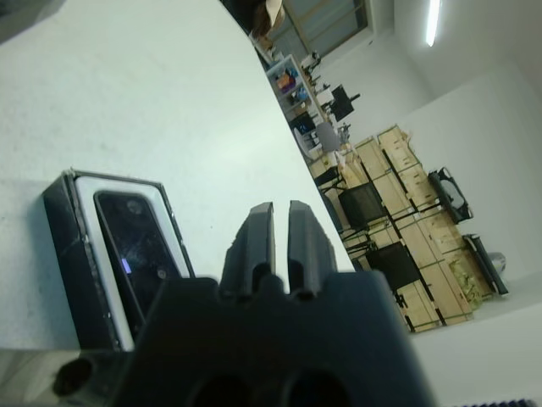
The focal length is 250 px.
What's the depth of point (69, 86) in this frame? 14.5 cm.
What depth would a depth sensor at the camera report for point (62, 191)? 10.1 cm.
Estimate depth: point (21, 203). 10.1 cm.
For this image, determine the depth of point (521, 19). 226.5 cm.
